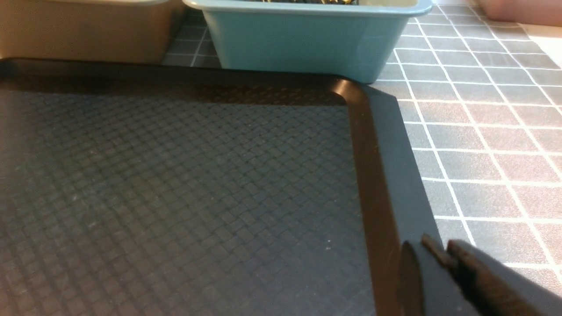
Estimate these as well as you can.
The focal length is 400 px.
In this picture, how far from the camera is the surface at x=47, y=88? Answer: 39.9cm.
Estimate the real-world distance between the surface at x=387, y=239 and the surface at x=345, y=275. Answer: 3.5cm.
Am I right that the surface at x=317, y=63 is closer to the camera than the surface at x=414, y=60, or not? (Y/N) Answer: Y.
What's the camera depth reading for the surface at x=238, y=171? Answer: 32.2cm.
